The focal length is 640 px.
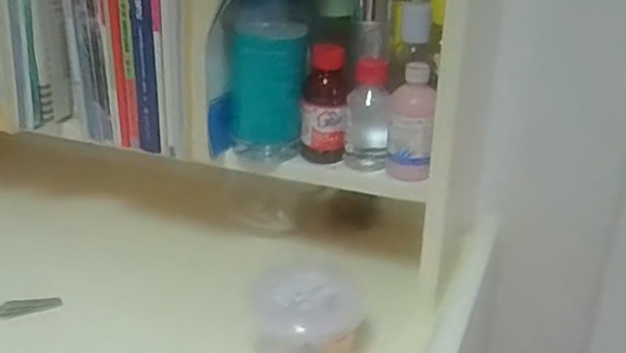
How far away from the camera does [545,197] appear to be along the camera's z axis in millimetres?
705

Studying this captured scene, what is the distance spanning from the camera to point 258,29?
0.548 metres

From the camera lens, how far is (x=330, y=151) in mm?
599

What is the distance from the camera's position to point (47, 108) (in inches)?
26.37

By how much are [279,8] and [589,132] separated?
0.339 meters

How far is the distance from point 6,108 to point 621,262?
2.183 feet

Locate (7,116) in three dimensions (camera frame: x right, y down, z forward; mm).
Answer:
(-322, -63, 670)

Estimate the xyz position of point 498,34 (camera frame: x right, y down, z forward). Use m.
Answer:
(0.195, -0.150, 0.671)

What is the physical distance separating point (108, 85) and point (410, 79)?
0.290 meters

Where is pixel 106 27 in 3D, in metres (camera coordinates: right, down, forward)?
(-0.190, -0.137, 0.585)

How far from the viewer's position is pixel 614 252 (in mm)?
669

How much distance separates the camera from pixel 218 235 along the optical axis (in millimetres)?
755

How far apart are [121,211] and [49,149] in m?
0.186

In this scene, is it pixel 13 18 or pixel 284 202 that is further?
pixel 284 202

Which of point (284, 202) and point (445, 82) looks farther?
point (284, 202)

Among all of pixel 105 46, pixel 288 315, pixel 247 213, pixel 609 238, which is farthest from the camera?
pixel 247 213

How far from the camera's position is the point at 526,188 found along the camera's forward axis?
0.714 metres

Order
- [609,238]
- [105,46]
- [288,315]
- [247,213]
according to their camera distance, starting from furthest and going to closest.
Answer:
1. [247,213]
2. [609,238]
3. [105,46]
4. [288,315]

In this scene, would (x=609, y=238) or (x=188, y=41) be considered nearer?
(x=188, y=41)

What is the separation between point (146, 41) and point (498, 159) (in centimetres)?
40.6

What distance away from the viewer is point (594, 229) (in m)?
0.677

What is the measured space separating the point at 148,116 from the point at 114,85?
45mm

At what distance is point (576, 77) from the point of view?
0.636 m
